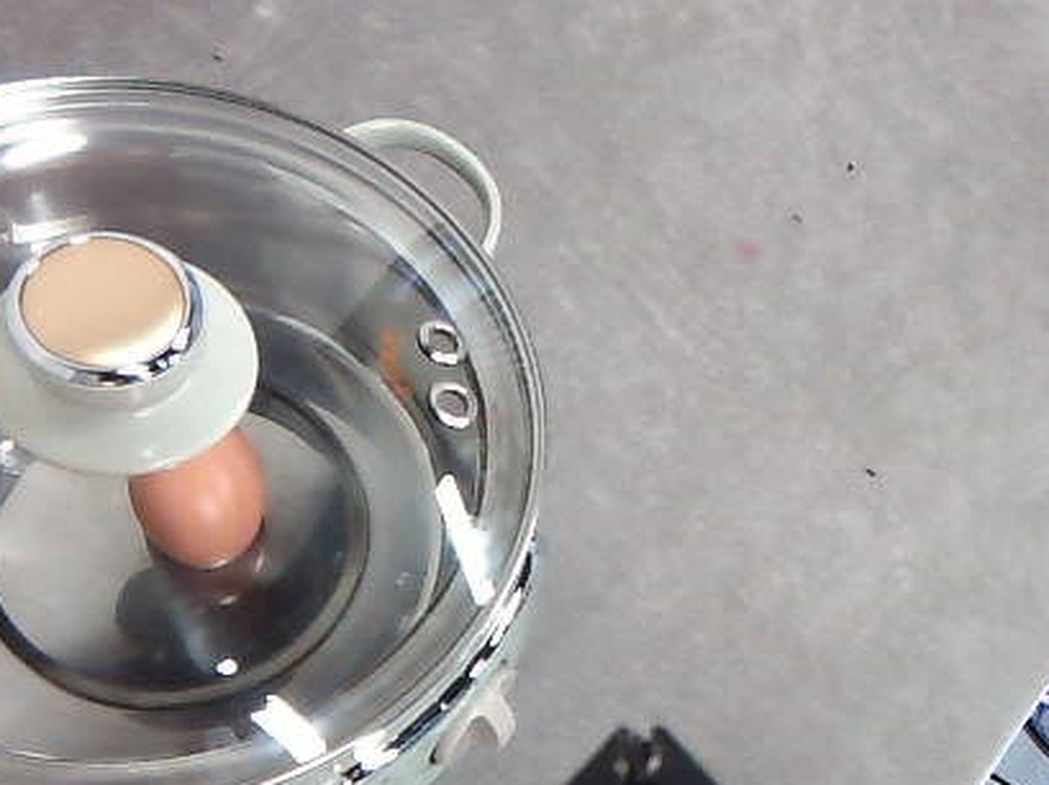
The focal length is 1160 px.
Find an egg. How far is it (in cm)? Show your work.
Pixel: (201, 506)
Edge pixels: (147, 535), (264, 481)
Span in the image = sqrt((264 - 147)**2 + (535 - 481)**2) = 129 px
Real span ~ 4.2 cm
Distance = focal length * real span / span in the image = 1160 * 4.2 / 129 = 37.8 cm
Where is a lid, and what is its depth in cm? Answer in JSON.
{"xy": [14, 658], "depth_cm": 40.1}
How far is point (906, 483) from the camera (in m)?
0.564
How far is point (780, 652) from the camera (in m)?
0.514
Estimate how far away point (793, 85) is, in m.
0.646
